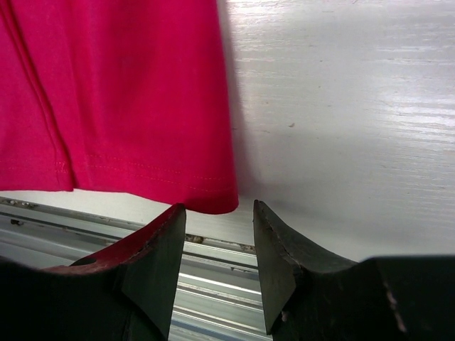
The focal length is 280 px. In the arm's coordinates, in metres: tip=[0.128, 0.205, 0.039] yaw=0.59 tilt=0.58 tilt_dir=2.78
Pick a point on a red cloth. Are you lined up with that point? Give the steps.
Red cloth: pixel (114, 88)
Where the gripper would land: (221, 205)
Offset right in the image: about -0.061 m
Offset up in the image: about 0.059 m
Image right, in the arm's axes = (cos(yaw), sin(yaw)) = (cos(0.59), sin(0.59)) = (0.831, 0.556)
Image up, in the arm's axes = (-sin(yaw), cos(yaw)) = (-0.556, 0.831)
Move = offset right * image right + offset up * image up = -0.061 * (0.831, 0.556) + 0.059 * (-0.556, 0.831) = (-0.083, 0.015) m
Target = tip + move = (0.128, 0.205) + (-0.083, 0.015) = (0.045, 0.220) m
Distance to move = sqrt((-0.083)^2 + 0.015^2) = 0.084 m
Lined up (within 0.02 m)? 0.084 >= 0.02, so no
